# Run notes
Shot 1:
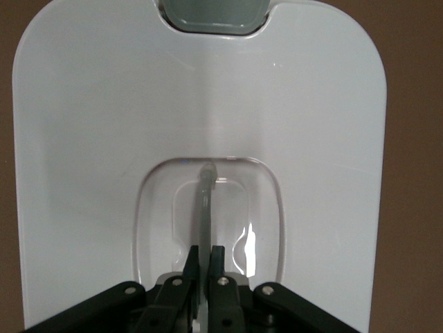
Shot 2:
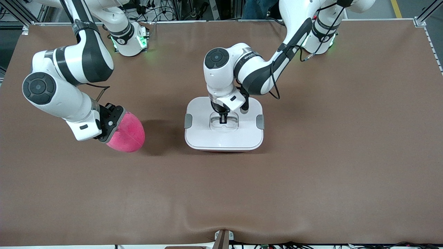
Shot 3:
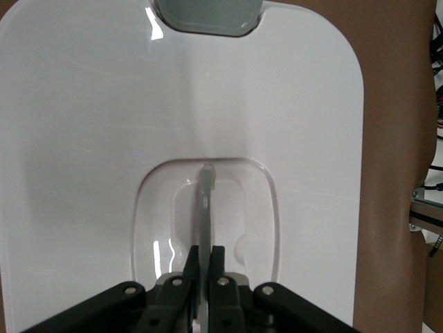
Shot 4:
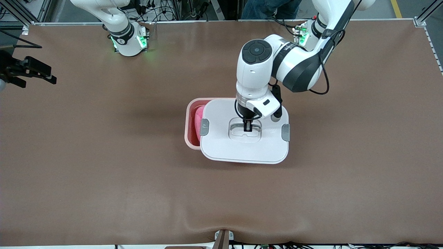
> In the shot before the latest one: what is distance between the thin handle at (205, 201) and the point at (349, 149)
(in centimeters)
10.5 cm.
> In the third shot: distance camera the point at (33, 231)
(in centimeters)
15.0 cm.
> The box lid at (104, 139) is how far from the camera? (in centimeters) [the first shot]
16.1 cm.
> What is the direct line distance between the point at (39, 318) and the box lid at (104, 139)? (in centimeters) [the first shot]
12.4 cm.
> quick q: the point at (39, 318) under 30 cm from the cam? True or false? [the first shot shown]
True.
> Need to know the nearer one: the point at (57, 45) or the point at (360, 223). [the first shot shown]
The point at (57, 45).
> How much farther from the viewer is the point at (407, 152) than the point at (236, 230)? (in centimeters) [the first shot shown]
15.5 cm.
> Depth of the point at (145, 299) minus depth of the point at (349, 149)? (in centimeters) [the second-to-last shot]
-7.2 cm.
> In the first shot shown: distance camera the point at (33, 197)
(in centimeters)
16.2 cm.
